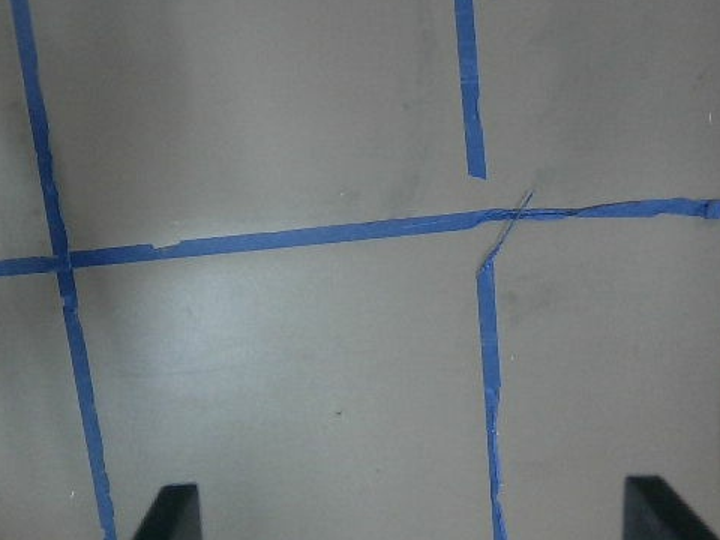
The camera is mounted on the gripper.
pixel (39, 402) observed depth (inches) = 16.7
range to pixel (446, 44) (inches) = 14.7
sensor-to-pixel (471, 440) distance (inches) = 16.6
